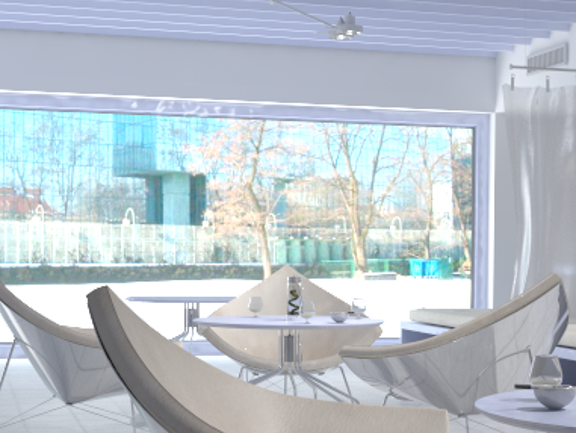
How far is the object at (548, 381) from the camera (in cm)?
270.3
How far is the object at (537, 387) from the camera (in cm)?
254.2
